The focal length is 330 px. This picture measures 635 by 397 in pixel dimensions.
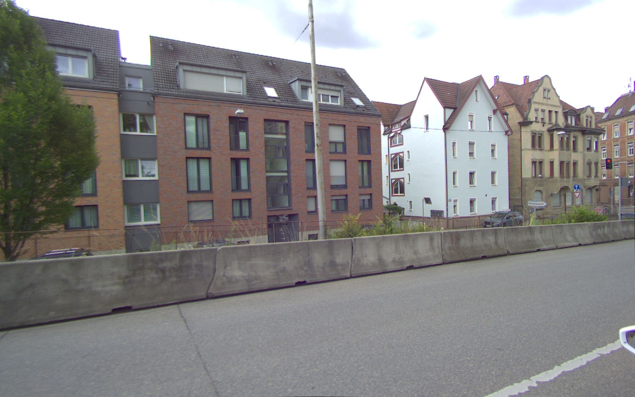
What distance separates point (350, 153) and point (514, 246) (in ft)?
58.7

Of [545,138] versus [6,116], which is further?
[545,138]

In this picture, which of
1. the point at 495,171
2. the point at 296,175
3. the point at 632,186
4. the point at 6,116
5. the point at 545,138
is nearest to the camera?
the point at 6,116

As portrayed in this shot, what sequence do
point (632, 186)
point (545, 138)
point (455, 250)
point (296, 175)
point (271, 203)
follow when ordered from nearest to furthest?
point (455, 250) < point (296, 175) < point (271, 203) < point (545, 138) < point (632, 186)

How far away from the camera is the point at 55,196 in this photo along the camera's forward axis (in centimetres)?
884

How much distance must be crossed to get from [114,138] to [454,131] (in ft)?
96.0

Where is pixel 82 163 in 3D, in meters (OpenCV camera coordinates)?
(-6.40, -0.97, 8.77)

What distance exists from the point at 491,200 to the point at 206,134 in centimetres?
3081

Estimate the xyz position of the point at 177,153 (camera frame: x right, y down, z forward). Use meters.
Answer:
(-9.12, -2.94, 20.91)

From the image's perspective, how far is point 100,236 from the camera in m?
19.1

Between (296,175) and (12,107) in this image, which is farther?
(296,175)

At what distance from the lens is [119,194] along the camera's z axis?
19445 millimetres

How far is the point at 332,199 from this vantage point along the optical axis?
87.9 ft

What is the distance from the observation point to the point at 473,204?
34.5 metres

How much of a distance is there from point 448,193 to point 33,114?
104 ft

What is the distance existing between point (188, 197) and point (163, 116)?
5106mm

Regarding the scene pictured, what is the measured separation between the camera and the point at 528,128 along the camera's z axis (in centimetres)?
3888

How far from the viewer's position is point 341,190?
26.7m

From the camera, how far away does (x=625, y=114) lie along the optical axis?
5739 centimetres

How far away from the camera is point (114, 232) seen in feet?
63.5

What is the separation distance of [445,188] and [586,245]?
2154cm

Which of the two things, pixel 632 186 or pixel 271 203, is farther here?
pixel 632 186

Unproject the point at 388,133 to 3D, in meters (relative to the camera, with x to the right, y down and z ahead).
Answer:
(8.19, -7.76, 39.12)
